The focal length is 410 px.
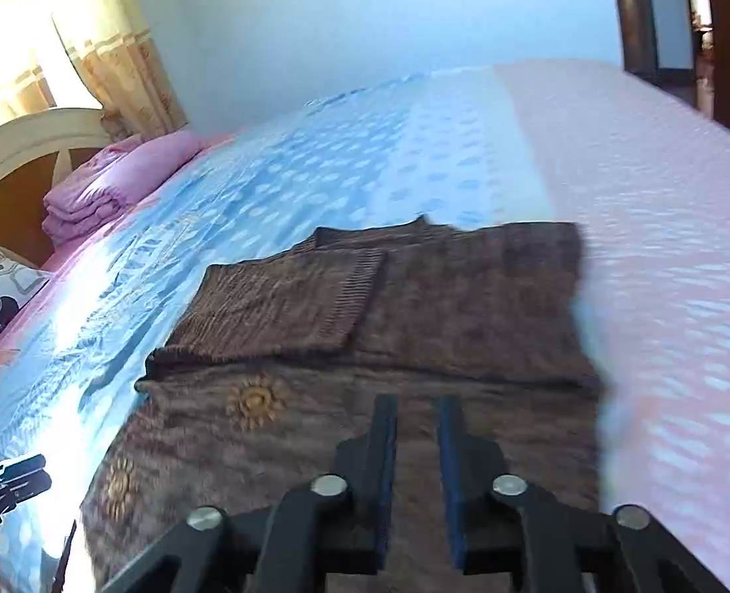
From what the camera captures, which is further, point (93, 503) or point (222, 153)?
point (222, 153)

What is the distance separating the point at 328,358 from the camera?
31.1cm

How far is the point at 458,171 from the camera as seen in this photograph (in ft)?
1.705

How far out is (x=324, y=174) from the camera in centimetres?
66.5

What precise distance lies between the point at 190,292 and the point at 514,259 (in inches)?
16.04

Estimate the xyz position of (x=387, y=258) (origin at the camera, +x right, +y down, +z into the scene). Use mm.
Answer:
(21, -36, 388)

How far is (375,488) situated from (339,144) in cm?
80.4

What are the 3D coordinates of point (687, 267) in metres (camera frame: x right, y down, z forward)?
(0.264, -0.025, 0.258)

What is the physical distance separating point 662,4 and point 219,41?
12.344 feet

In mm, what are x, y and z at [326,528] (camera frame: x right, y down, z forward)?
(-9, 46, 71)

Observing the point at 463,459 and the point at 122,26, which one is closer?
the point at 463,459

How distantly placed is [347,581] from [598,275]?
0.287 meters

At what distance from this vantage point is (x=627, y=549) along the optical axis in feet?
0.163

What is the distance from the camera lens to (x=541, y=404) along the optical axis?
22.0 cm

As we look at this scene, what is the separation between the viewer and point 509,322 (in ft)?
0.896

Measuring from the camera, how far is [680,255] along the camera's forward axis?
271 millimetres

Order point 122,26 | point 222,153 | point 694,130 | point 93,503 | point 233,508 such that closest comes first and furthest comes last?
point 233,508, point 93,503, point 694,130, point 222,153, point 122,26

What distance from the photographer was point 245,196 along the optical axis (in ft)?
2.399

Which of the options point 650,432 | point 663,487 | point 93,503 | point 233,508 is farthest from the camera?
point 93,503

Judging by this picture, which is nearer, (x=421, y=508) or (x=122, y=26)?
(x=421, y=508)

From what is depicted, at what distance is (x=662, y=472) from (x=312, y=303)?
0.997 ft

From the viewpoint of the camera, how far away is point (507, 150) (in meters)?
0.540

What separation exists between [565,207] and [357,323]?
25.4cm
